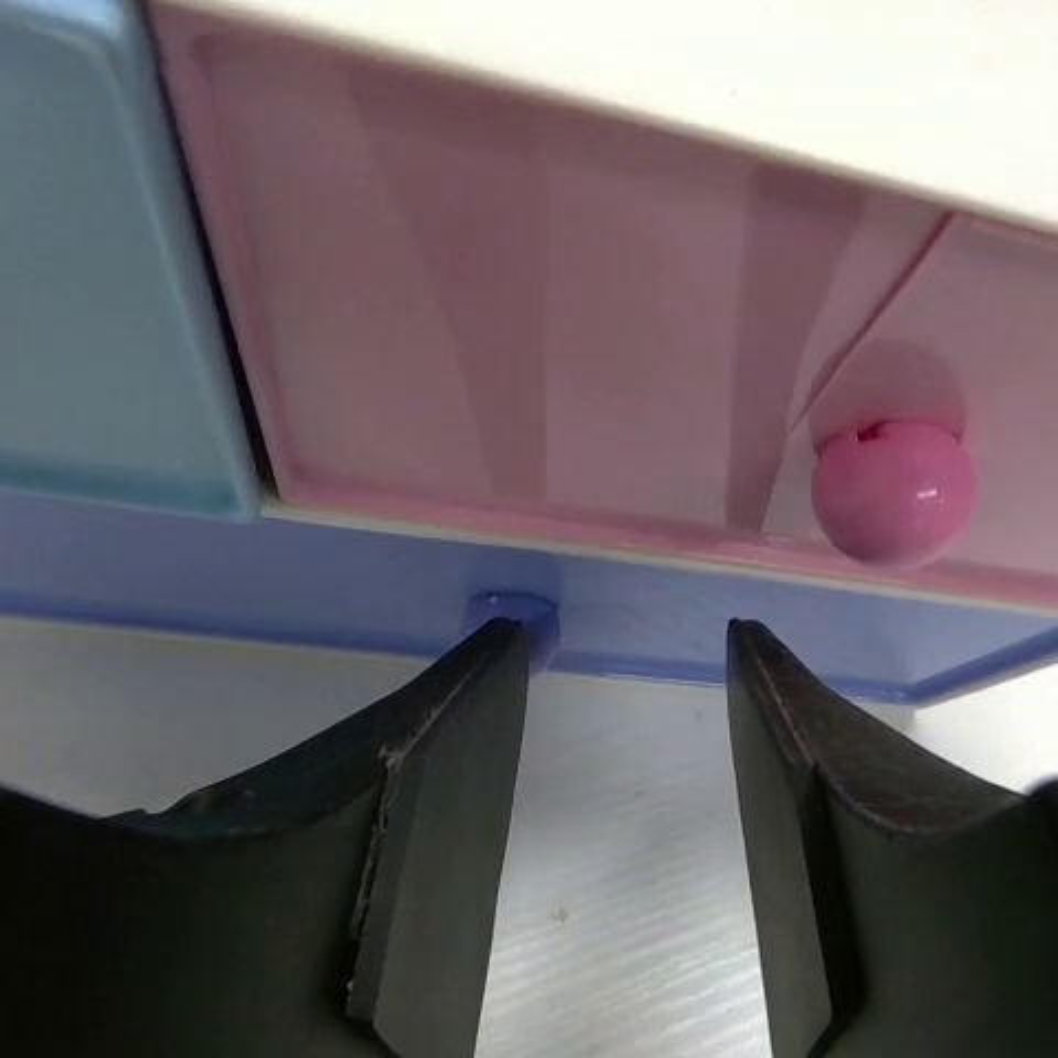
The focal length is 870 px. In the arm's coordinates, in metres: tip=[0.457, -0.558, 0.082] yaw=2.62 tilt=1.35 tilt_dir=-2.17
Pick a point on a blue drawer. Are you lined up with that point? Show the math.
Blue drawer: pixel (91, 391)
Where the gripper would land if it went straight down: (624, 635)
Gap right in the image: about -0.071 m
Gap up in the image: about 0.003 m
Image right, in the arm's axes = (cos(yaw), sin(yaw)) = (cos(2.62), sin(2.62)) = (-0.867, 0.498)
Image up, in the arm's axes = (-sin(yaw), cos(yaw)) = (-0.498, -0.867)
Move = gap right * image right + gap up * image up = -0.071 * (-0.867, 0.498) + 0.003 * (-0.498, -0.867) = (0.060, -0.038) m
Goal = tip + move = (0.457, -0.558) + (0.060, -0.038) = (0.517, -0.596) m
Length of the move = sqrt(0.060^2 + (-0.038)^2) = 0.071 m
Lined up (within 0.02 m)? 0.071 >= 0.02, so no
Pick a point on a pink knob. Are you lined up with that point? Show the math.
Pink knob: pixel (895, 483)
Where the gripper would land if it went straight down: (624, 635)
Gap right in the image: about 0.013 m
Gap up in the image: about -0.003 m
Image right, in the arm's axes = (cos(yaw), sin(yaw)) = (cos(2.62), sin(2.62)) = (-0.867, 0.498)
Image up, in the arm's axes = (-sin(yaw), cos(yaw)) = (-0.498, -0.867)
Move = gap right * image right + gap up * image up = 0.013 * (-0.867, 0.498) + (-0.003) * (-0.498, -0.867) = (-0.010, 0.009) m
Goal = tip + move = (0.457, -0.558) + (-0.010, 0.009) = (0.447, -0.549) m
Length of the move = sqrt((-0.010)^2 + 0.009^2) = 0.013 m
Lined up (within 0.02 m)? 0.013 < 0.02, so yes
